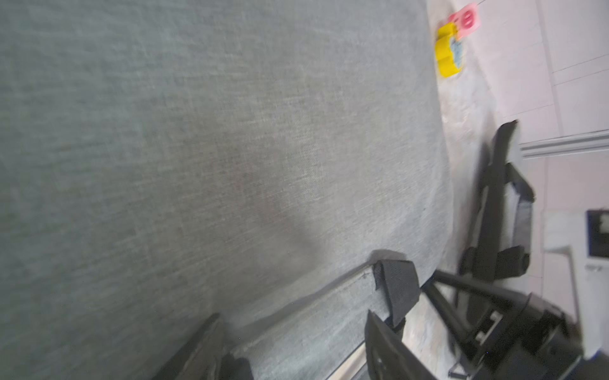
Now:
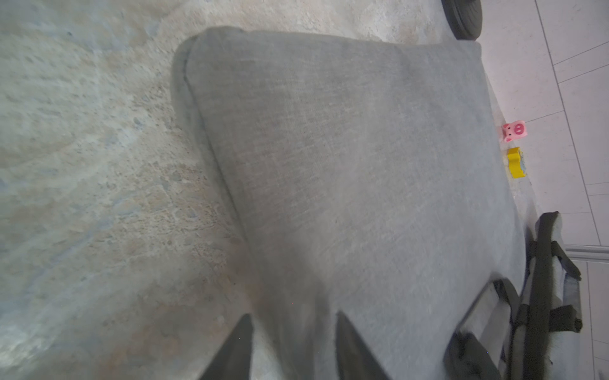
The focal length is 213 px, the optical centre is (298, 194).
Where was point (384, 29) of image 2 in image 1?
out of view
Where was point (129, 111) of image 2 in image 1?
out of view
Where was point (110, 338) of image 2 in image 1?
out of view
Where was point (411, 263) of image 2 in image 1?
out of view
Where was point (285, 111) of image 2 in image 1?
out of view
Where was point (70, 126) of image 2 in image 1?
out of view
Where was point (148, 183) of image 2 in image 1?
out of view
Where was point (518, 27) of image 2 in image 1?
out of view
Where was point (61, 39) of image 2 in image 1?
out of view
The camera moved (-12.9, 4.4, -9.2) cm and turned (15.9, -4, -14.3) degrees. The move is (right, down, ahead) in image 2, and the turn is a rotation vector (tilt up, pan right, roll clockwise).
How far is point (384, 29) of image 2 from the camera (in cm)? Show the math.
Same point in image 1: out of view, so can't triangulate
Estimated depth ≈ 20.4 cm
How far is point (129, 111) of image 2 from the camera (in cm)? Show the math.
Same point in image 1: out of view, so can't triangulate
Estimated depth ≈ 9.5 cm
